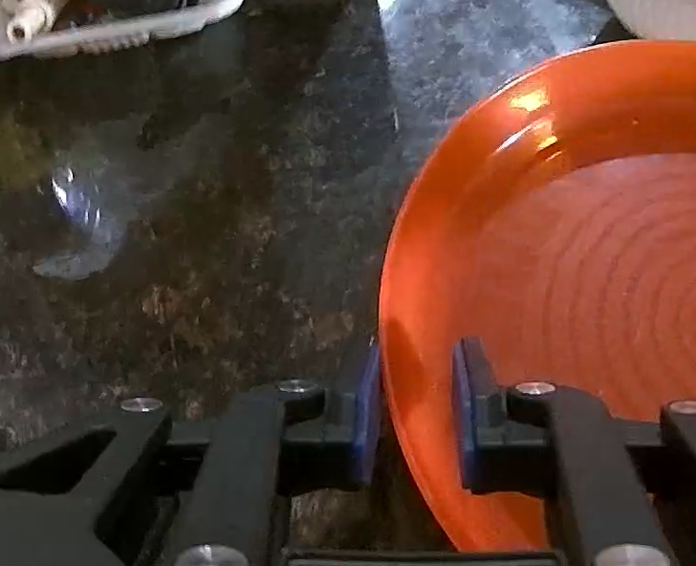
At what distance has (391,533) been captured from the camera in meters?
0.173

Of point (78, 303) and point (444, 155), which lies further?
point (78, 303)

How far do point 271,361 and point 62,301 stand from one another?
77 mm

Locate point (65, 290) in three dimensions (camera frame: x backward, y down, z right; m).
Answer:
(-0.229, 0.004, -0.096)

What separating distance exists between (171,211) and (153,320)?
0.046 metres

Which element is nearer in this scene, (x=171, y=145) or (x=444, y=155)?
(x=444, y=155)

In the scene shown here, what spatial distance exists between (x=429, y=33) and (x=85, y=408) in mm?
208

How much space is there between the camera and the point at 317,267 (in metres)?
0.226

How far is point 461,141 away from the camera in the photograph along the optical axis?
7.61 inches

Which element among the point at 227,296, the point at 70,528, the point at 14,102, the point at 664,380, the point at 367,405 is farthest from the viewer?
the point at 14,102

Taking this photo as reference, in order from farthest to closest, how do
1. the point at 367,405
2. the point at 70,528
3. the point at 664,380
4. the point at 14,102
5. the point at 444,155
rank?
the point at 14,102, the point at 444,155, the point at 664,380, the point at 367,405, the point at 70,528

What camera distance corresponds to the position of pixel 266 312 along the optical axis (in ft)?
0.714

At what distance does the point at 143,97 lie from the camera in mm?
285

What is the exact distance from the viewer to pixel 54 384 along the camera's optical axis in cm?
20.7

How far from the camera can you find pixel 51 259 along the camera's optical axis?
237 millimetres

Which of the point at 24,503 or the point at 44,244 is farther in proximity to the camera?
the point at 44,244

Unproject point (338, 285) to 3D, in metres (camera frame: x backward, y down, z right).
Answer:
(-0.221, 0.001, -0.003)

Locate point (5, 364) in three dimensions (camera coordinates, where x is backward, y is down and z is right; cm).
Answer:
(-21.2, 2.9, -11.1)

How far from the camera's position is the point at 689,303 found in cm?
17.6

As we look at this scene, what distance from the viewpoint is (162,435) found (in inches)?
3.73

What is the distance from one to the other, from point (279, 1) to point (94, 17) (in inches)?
3.54

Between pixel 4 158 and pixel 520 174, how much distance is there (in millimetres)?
208
